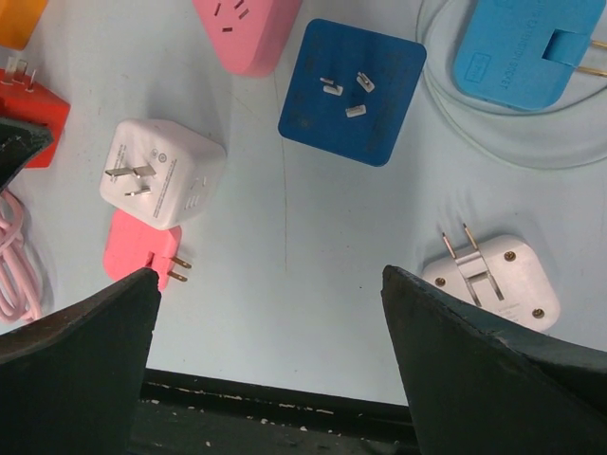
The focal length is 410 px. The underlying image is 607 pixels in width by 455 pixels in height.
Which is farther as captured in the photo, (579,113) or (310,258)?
(310,258)

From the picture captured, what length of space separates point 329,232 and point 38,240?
10.76 inches

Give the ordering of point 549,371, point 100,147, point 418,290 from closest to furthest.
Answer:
point 549,371 → point 418,290 → point 100,147

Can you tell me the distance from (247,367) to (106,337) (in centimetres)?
23.4

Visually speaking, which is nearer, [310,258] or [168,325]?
[310,258]

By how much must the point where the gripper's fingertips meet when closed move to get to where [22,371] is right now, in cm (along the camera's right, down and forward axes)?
(-3.5, 0.7, -8.4)

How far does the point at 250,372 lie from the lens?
0.317 meters

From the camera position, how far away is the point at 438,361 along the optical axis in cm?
10.3

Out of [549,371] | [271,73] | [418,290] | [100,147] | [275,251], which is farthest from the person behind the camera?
[100,147]

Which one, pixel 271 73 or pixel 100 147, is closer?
pixel 271 73

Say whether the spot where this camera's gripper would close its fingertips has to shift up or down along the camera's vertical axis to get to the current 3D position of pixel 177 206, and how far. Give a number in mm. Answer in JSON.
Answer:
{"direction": "up", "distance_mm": 31}

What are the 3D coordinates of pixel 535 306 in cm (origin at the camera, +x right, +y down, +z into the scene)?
(13.0, 4.5, 23.9)

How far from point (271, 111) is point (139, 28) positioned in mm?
122

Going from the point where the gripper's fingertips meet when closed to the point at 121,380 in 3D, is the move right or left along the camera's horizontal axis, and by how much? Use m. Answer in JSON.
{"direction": "left", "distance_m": 0.038}

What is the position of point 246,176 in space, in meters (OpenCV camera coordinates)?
(-0.041, -0.036, 0.289)

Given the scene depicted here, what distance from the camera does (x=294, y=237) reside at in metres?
0.287

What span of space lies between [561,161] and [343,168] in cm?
12.2

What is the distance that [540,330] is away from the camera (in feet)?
0.795

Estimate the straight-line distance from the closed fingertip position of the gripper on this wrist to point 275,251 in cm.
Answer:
14.5

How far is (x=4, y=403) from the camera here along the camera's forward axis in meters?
0.060

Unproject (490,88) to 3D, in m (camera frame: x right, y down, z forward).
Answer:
(0.100, -0.074, 0.226)

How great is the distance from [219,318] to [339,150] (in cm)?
17.6

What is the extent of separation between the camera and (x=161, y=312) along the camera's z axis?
1.087ft

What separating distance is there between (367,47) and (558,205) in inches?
5.57

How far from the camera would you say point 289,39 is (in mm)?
265

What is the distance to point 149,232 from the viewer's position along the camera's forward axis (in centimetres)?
30.2

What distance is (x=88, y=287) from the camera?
0.349 m
